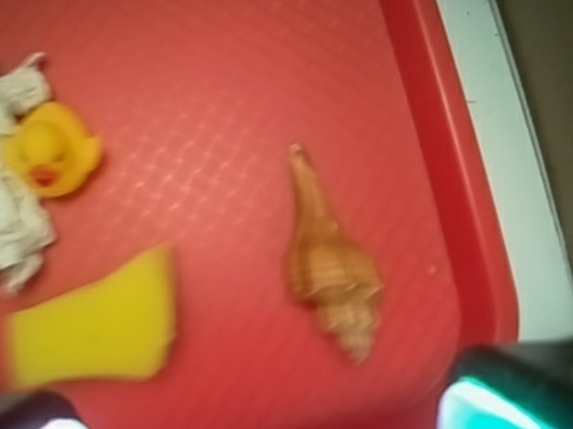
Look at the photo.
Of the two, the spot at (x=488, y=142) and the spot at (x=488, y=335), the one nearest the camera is the spot at (x=488, y=335).
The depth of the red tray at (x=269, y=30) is 222 millimeters.
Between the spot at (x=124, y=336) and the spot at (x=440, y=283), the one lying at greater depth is the spot at (x=440, y=283).
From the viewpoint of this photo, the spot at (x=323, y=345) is 204 millimeters away.
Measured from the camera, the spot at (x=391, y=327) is 209 millimeters away.
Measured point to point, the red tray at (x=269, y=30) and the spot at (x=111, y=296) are 138 millimeters apart.
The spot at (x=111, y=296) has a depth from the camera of 184 millimeters.
